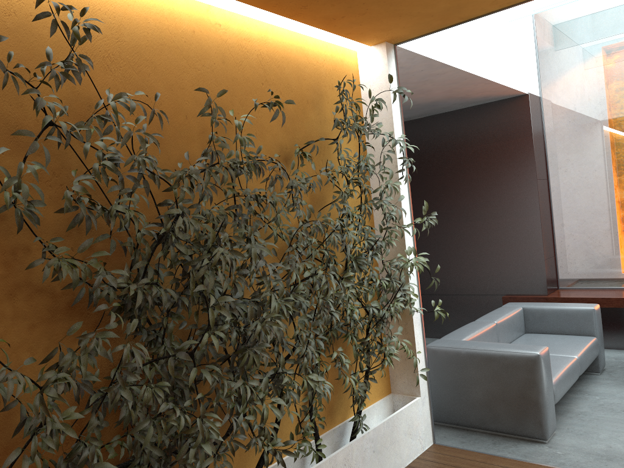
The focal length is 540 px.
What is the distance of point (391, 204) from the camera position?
11.8 ft

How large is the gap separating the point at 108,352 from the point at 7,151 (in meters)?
0.88

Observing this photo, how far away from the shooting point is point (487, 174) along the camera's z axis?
6.75 metres

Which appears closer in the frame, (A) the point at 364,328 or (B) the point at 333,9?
(B) the point at 333,9

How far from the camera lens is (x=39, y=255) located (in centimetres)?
217

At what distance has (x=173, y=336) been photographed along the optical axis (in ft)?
7.93

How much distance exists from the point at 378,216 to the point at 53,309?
2.46 metres

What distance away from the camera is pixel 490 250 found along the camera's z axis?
680 centimetres

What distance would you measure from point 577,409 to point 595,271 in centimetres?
259

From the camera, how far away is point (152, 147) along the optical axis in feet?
8.58

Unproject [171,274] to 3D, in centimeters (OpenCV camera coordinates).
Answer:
(-62, 18, 237)

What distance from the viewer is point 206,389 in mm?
2772

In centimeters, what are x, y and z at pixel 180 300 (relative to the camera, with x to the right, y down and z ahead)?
(-57, 29, 233)

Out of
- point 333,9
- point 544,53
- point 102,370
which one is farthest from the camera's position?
point 544,53

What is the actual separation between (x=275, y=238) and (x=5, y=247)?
1375 mm

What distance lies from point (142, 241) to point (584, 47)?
6101 millimetres

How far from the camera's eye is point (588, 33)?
6.34m

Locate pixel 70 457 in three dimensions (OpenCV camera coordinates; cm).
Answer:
(-82, 76, 184)

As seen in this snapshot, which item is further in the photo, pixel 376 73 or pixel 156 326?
pixel 376 73

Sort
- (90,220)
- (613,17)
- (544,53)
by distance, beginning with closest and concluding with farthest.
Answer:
(90,220) < (613,17) < (544,53)

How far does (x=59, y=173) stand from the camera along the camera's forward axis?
2.26 metres

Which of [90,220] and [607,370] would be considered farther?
[607,370]

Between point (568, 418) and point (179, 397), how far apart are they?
3.29 m
